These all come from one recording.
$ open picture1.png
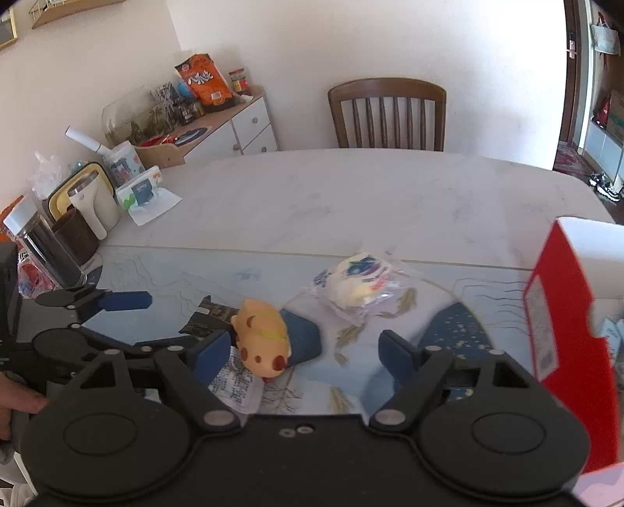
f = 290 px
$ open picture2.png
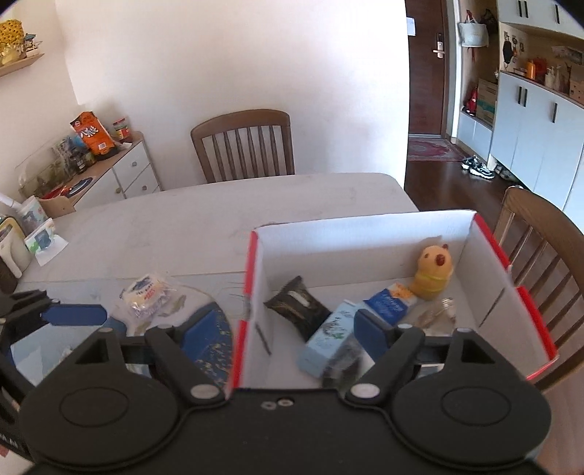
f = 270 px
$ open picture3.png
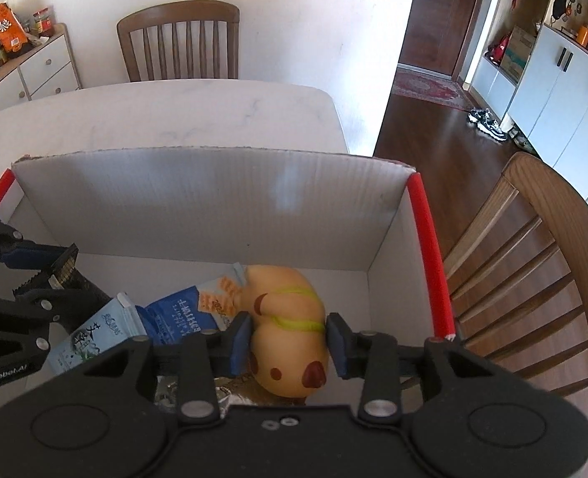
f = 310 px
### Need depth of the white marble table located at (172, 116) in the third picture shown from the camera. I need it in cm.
36.3

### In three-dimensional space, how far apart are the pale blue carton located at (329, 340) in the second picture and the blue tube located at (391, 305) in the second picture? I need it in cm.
8.3

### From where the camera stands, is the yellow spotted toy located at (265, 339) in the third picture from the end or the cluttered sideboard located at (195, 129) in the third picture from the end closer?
yellow spotted toy

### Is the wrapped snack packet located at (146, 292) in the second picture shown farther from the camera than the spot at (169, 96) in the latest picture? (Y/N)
N.

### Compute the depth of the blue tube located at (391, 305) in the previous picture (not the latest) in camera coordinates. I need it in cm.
28.9

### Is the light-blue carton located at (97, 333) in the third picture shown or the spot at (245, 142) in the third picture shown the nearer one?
light-blue carton located at (97, 333) in the third picture shown

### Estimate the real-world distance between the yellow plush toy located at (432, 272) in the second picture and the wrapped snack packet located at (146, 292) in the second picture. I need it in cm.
37.2

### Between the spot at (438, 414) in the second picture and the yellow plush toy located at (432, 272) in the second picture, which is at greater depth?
yellow plush toy located at (432, 272) in the second picture

